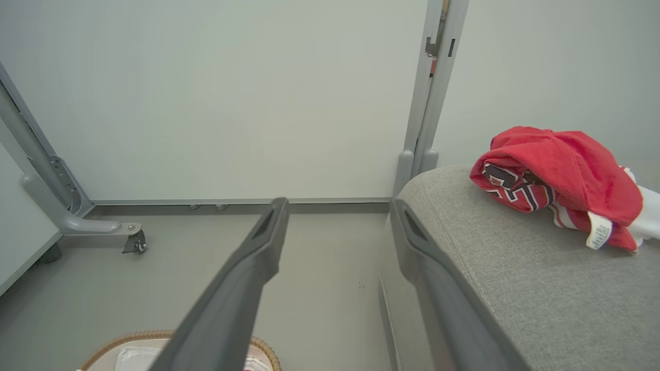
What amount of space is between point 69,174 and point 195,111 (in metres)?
0.504

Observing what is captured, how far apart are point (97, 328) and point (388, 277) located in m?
0.686

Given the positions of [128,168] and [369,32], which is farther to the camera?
[128,168]

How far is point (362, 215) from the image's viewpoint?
0.865 meters

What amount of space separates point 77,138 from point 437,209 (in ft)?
3.112

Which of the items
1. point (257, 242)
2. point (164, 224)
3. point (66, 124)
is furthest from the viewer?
point (164, 224)

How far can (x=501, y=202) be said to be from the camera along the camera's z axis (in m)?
0.317

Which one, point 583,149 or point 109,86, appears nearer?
point 583,149

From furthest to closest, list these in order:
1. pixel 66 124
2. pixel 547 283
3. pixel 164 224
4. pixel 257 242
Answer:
pixel 164 224
pixel 66 124
pixel 547 283
pixel 257 242

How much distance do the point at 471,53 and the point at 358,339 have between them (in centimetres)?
69.6

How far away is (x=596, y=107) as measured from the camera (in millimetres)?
629

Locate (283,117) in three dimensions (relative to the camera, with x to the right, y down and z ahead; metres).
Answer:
(-0.125, -0.226, 0.652)

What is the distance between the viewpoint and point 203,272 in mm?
690

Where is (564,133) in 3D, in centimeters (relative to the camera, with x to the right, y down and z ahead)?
(26.5, -8.1, 27.6)

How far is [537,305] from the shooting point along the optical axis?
21.9 cm

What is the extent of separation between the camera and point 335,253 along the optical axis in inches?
29.06

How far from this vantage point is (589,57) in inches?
22.00

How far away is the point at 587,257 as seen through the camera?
0.240 m

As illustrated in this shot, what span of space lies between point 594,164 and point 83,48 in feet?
3.134

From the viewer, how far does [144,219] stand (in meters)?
0.862

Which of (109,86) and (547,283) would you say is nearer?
(547,283)

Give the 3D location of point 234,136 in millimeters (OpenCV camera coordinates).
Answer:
(-264, -185, 680)

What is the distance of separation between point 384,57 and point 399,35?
0.052 meters
